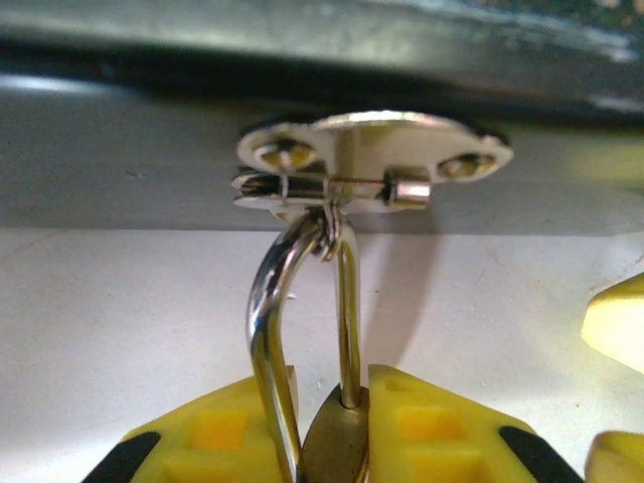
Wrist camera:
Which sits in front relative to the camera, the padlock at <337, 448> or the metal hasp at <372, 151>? the metal hasp
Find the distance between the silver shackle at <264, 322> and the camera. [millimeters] ~61 mm
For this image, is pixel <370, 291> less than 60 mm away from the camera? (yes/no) no
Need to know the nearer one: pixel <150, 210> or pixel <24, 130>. pixel <24, 130>
